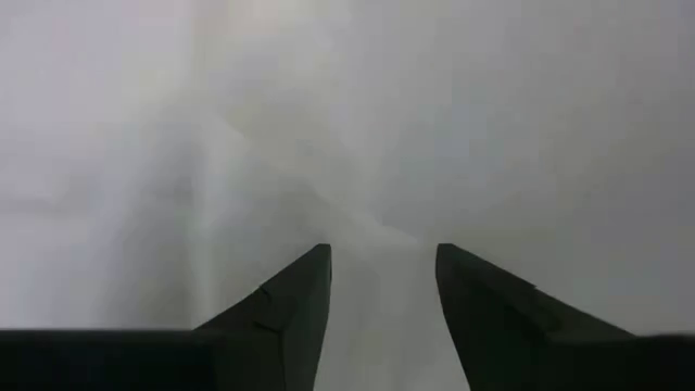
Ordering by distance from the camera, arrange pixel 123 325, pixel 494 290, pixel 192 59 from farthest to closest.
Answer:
pixel 192 59
pixel 123 325
pixel 494 290

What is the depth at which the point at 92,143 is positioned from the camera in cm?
12.3

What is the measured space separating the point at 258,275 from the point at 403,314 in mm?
52

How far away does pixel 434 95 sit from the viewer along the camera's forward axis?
135 mm

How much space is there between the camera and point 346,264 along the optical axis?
4.92 inches

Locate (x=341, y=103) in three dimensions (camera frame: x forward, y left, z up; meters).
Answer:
(0.134, 0.003, 0.036)

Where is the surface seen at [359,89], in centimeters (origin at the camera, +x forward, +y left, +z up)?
(13.5, -0.4, 4.1)

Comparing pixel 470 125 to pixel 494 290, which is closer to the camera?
pixel 494 290

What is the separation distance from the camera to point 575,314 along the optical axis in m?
0.063

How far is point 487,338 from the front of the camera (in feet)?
0.245

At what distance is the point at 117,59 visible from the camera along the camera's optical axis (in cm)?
13.1

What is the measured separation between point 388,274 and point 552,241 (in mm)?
64

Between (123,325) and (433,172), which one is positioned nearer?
(123,325)

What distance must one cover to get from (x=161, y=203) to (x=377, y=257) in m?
0.077

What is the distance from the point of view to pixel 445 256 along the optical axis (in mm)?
96

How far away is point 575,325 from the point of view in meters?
0.059

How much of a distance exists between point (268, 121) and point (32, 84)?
0.291 feet
